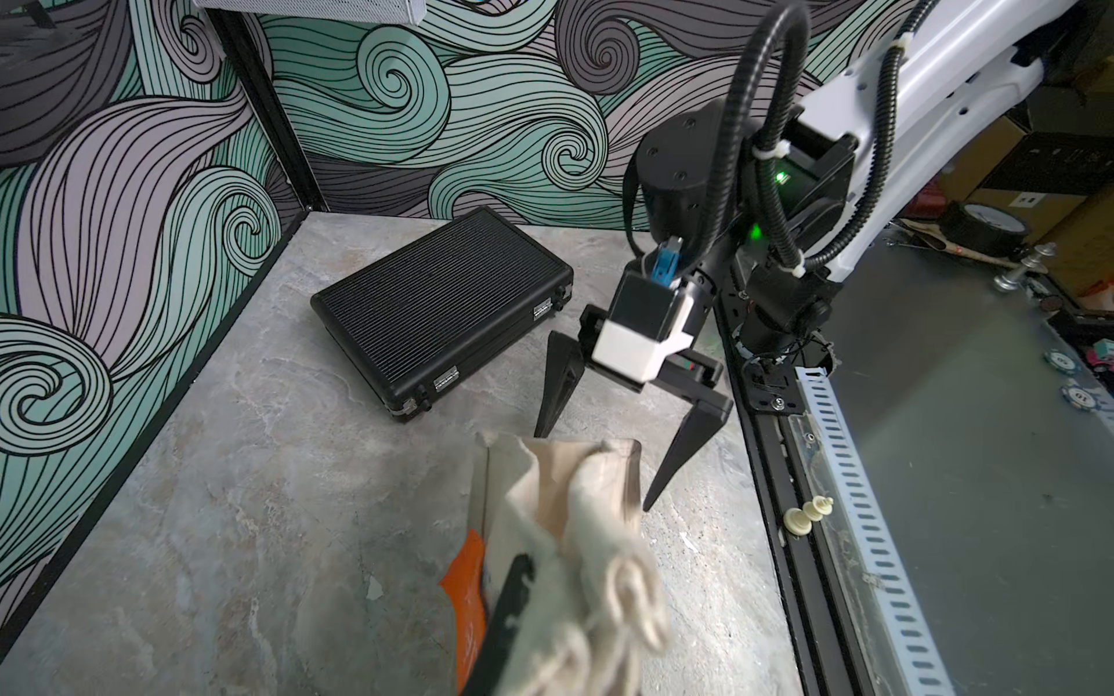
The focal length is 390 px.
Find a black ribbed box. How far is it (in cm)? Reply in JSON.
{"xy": [427, 312], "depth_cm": 49.9}
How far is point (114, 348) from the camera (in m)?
0.450
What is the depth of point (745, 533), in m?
0.412
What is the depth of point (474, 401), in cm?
49.7
